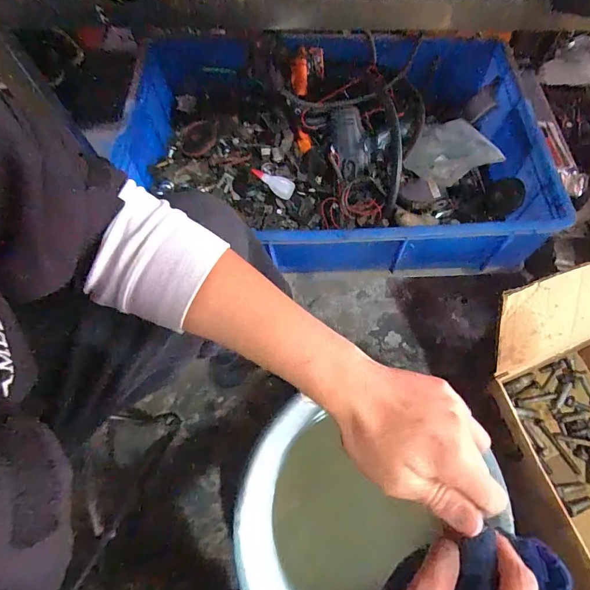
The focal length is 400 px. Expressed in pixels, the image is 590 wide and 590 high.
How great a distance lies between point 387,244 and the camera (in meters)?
0.591

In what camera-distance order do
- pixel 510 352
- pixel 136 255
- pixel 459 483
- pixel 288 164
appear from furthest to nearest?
pixel 288 164 → pixel 510 352 → pixel 136 255 → pixel 459 483

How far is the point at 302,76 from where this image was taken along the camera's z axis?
2.361ft

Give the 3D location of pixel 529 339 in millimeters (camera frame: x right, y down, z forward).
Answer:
(358, 66, 582)

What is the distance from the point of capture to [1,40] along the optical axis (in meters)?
0.467

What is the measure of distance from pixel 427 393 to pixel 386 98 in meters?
0.574

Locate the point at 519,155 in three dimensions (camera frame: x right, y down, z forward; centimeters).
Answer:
(40.2, -25.0, 65.0)

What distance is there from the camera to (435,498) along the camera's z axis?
270 mm

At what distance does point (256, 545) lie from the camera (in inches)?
23.99

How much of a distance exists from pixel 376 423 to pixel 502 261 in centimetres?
52.0

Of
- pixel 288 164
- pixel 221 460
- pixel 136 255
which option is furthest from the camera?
pixel 221 460

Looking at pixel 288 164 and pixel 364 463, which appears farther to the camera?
pixel 288 164

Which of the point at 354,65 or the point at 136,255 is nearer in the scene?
the point at 136,255

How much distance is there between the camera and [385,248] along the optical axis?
23.58 inches

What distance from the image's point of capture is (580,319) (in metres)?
0.594

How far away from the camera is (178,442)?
0.828 m

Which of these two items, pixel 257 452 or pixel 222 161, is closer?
pixel 257 452

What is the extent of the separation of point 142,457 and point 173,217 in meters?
0.637

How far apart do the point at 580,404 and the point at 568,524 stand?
30.8 centimetres

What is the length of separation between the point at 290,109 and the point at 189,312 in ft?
1.770

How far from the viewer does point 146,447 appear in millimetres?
819

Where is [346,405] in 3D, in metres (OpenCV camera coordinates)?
(0.037, 0.077, 0.290)

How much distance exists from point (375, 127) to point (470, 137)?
0.180 meters
